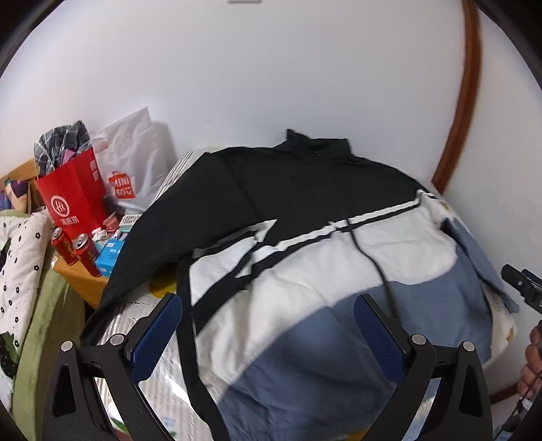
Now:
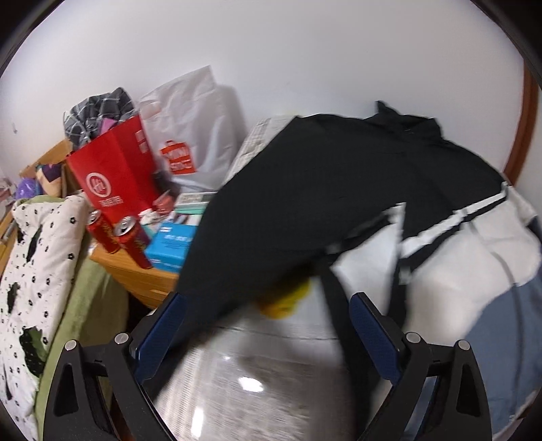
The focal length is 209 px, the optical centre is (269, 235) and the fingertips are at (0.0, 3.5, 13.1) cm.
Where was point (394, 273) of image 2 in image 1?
[235, 272]
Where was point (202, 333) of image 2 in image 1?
[117, 307]
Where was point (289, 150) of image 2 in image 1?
[190, 184]
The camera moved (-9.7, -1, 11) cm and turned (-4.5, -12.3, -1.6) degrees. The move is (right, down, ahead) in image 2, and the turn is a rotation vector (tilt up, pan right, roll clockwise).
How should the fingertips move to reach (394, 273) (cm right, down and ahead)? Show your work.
Match in image 1: (235, 272)
Lens distortion: too large to triangulate
Depth by eye: about 15.5 cm
Right of the camera: about 10.8 cm
Down from the camera: about 3.3 cm
From the fingertips = (right, down, depth) - fingertips = (10.8, 3.3, 15.5) - (0.0, 3.5, 13.1) = (10.8, -0.2, 2.4) cm
Is that point where the fingertips would close? no
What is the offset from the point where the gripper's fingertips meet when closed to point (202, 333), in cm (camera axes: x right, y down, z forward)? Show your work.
Match in image 1: (117, 307)
Lens distortion: too large to triangulate
Depth by eye: about 15.7 cm
Right of the camera: about -5.7 cm
Down from the camera: about 8.3 cm
From the fingertips = (right, down, depth) - fingertips = (-5.7, 8.3, 15.7) - (0.0, 3.5, 13.1) = (-5.7, 4.8, 2.6) cm
Is that point where the fingertips would close? no
